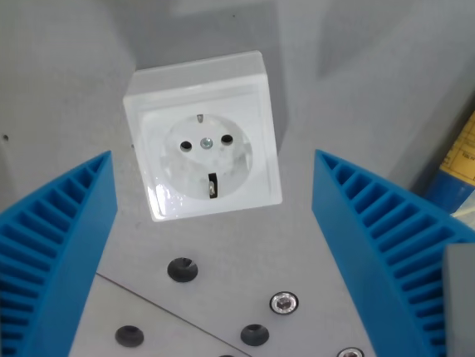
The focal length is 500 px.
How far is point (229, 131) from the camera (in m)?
0.225
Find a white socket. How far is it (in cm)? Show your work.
Position in the image: (198, 115)
Edge pixels: (191, 62), (215, 212)
Size in the image = √((215 - 191)² + (212 - 62)²) = 152 px
True size ≈ 7.2 cm
Distance from the camera = focal length × true size / size in the image = 500 × 7.2 / 152 = 23.7 cm
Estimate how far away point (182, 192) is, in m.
0.226
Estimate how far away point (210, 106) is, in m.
0.211
